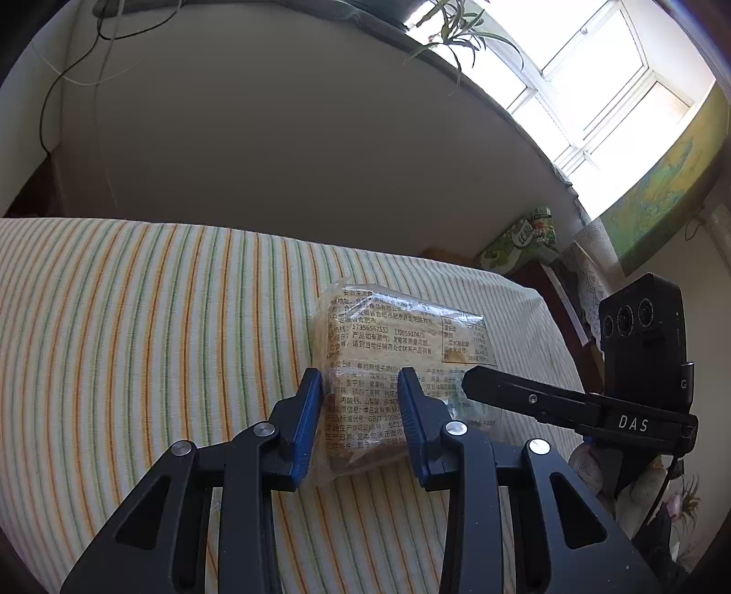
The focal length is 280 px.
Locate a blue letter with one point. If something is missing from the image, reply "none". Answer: none
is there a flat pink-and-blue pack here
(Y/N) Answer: N
Need the closer of pixel (588, 204) and pixel (328, 211) to the camera. Answer: pixel (328, 211)
Find a striped cloth and give the pixel. If something is missing from the image, reply "none". Answer: (138, 320)
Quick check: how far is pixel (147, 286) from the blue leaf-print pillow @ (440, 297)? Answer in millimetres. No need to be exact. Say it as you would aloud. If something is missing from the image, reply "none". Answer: none
depth from camera for pixel (196, 456)
Answer in millimetres. No need to be exact. Say it as you would aloud. Answer: sixty-two millimetres
